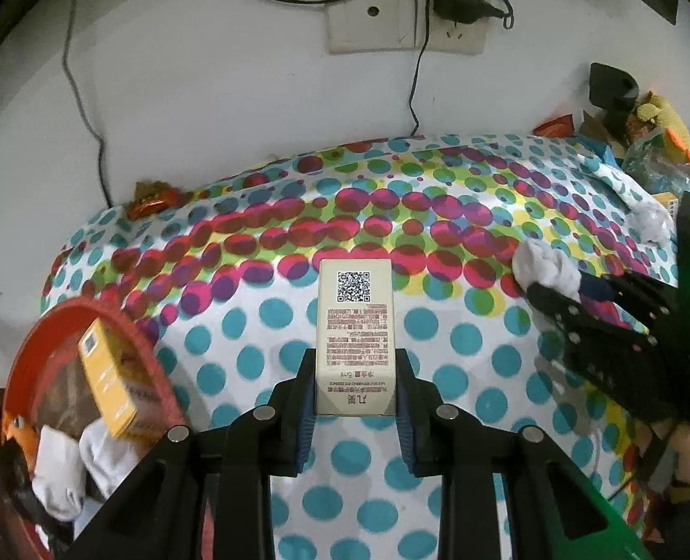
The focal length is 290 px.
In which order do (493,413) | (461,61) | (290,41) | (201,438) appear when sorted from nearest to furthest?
(201,438), (493,413), (290,41), (461,61)

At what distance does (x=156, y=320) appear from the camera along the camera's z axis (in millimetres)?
208

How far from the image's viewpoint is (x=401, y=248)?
23.0 cm

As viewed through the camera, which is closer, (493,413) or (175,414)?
(175,414)

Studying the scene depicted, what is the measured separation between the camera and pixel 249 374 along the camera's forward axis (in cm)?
18.3

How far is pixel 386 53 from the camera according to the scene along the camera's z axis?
21.9 centimetres

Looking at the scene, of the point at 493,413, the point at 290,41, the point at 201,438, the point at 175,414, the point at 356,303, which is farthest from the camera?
the point at 290,41

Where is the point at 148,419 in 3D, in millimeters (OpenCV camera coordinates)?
(-121, 84, 132)

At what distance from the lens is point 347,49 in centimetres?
20.8

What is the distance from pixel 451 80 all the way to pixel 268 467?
360 millimetres

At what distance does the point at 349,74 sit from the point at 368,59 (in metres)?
0.025

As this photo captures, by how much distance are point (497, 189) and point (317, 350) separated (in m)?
0.262

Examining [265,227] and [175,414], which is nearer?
[175,414]

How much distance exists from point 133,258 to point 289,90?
229 mm

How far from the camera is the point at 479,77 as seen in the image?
249 millimetres

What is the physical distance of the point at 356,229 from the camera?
0.796 ft

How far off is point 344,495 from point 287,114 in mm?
328

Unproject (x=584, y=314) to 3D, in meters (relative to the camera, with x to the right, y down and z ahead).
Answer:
(0.149, 0.021, 0.135)

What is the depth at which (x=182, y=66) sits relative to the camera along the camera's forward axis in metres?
0.179

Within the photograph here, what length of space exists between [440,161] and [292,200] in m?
0.166

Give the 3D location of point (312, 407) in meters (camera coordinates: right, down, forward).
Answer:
(-0.012, 0.045, 0.094)

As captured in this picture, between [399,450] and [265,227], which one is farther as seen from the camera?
[265,227]

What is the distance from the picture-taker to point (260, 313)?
203 mm
